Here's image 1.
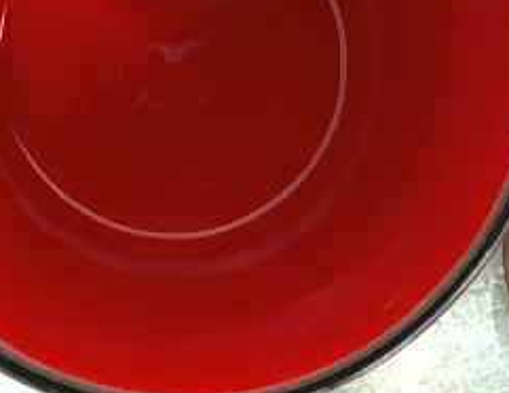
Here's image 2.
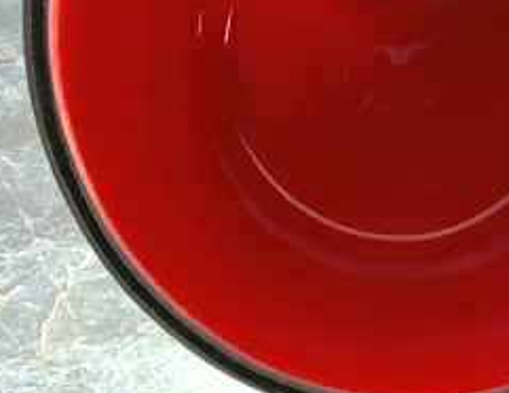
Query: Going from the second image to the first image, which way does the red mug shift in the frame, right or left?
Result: Left.
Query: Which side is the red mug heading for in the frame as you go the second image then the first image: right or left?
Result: Left.
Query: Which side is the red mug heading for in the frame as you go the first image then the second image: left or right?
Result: Right.
